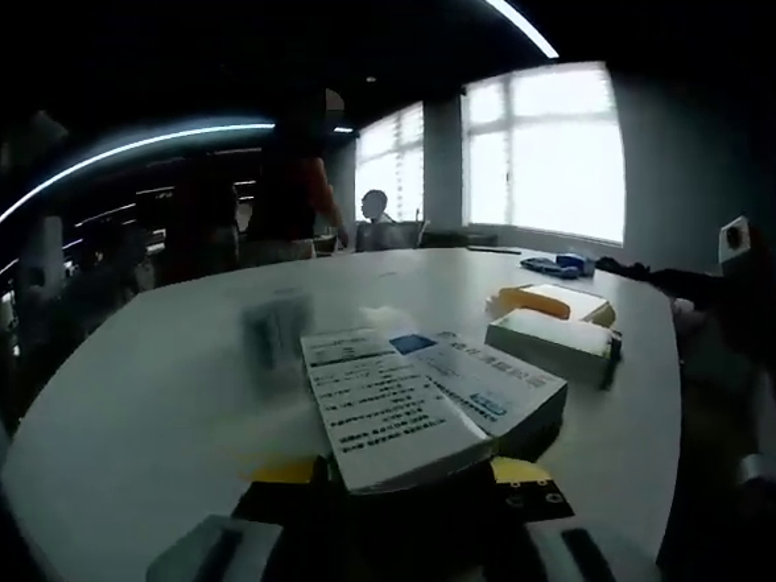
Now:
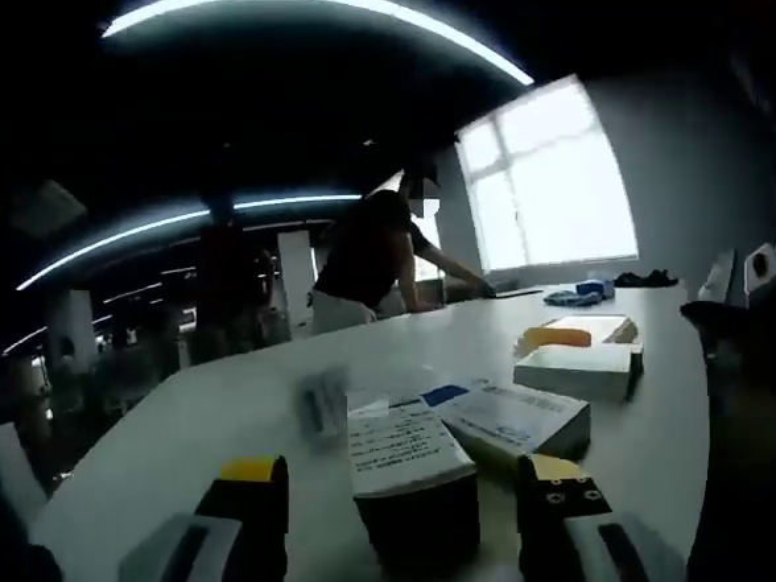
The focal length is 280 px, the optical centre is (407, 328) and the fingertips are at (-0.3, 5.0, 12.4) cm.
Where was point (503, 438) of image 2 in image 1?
[476, 409]
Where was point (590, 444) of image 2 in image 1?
[563, 426]
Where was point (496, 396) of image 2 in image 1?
[468, 356]
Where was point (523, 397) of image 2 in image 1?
[497, 363]
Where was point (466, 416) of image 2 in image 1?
[434, 375]
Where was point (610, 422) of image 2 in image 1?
[585, 404]
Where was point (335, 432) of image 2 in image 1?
[287, 370]
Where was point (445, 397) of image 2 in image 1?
[411, 348]
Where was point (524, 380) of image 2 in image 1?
[497, 343]
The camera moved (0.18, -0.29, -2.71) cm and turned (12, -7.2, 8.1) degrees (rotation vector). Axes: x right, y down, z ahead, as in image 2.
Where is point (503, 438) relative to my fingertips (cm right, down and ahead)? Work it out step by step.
Match in image 1: (476, 409)
Lens distortion: too large to triangulate
Estimated depth ≈ 14.7 cm
Right of the camera ≈ 5.6 cm
Down from the camera ≈ 6.4 cm
Offset = (right, down, depth) - fingertips = (5.6, 6.4, 14.7) - (-0.3, 5.0, 12.4) = (5.9, 1.4, 2.3) cm
Between the fingers? no
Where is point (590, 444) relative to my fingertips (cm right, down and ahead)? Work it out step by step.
Match in image 1: (563, 426)
Lens distortion: too large to triangulate
Estimated depth ≈ 15.5 cm
Right of the camera ≈ 13.0 cm
Down from the camera ≈ 8.2 cm
Offset = (right, down, depth) - fingertips = (13.0, 8.2, 15.5) - (-0.3, 5.0, 12.4) = (13.3, 3.2, 3.1) cm
Between the fingers? no
